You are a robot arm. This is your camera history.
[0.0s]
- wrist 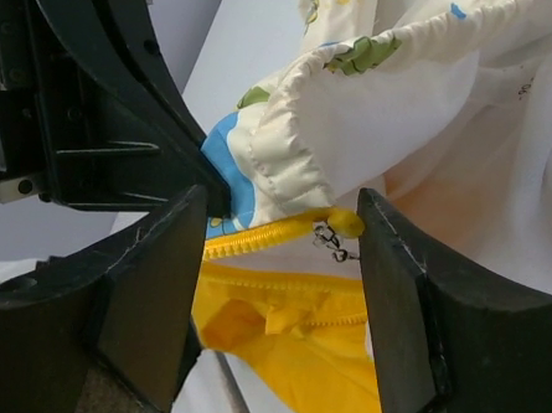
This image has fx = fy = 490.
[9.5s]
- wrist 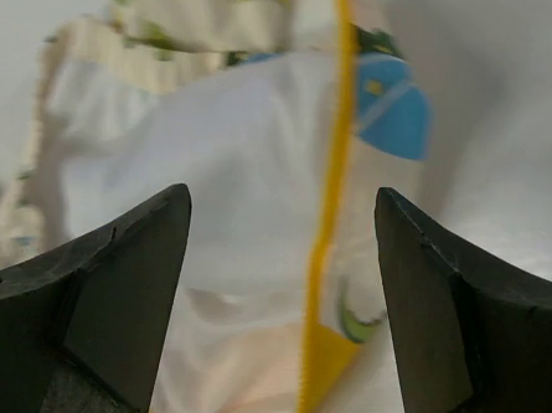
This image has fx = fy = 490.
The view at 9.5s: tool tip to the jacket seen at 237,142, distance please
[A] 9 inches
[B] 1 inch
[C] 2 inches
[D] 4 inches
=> C
